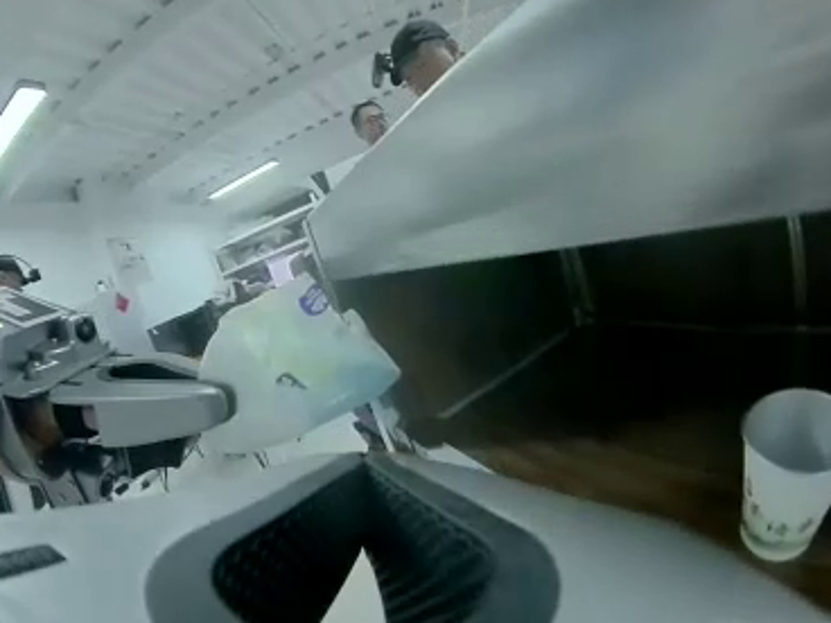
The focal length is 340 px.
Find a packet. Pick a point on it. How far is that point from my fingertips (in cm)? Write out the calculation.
Where the fingertips would meet: pixel (348, 436), depth ≈ 10.7 cm
Packet: pixel (299, 362), depth ≈ 19.8 cm
Forward = object depth - fingertip depth = 19.8 - 10.7 = 9.1 cm
Right of the fingertips ≈ -3.5 cm
Down from the fingertips ≈ -0.2 cm
Straight-line distance = sqrt(forward^2 + right^2 + down^2) = sqrt(9.1^2 + (-3.5)^2 + (-0.2)^2) = 9.8 cm
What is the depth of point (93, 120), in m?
2.488
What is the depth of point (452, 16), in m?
2.905
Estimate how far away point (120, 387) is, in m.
0.163
